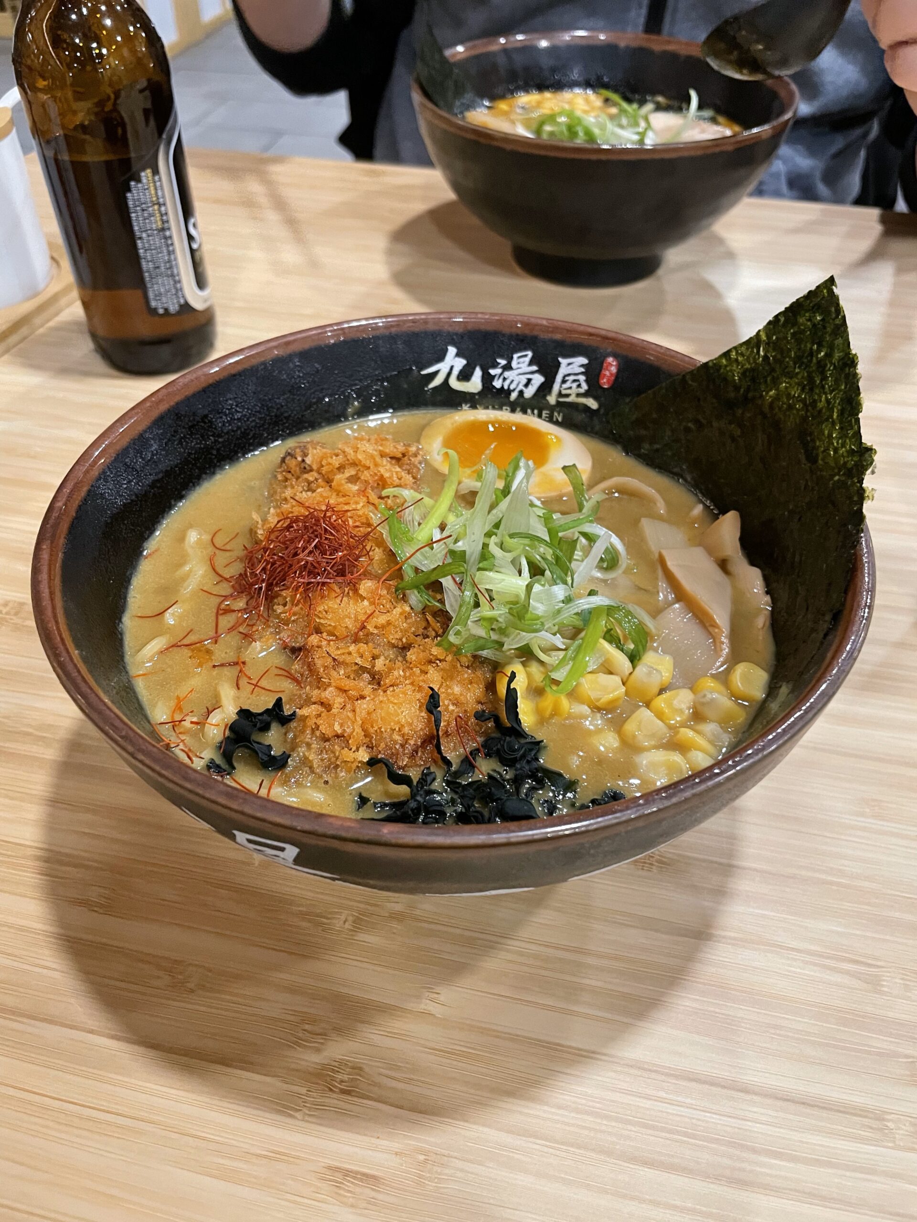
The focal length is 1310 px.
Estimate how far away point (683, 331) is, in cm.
53.1
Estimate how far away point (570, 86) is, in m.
0.61
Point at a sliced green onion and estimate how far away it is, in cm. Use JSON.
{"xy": [440, 502], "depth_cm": 38.5}
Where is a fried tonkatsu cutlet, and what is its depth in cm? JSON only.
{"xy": [365, 625], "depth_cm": 36.1}
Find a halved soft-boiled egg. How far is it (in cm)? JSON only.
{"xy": [507, 445], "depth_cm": 43.3}
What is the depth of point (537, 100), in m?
0.61
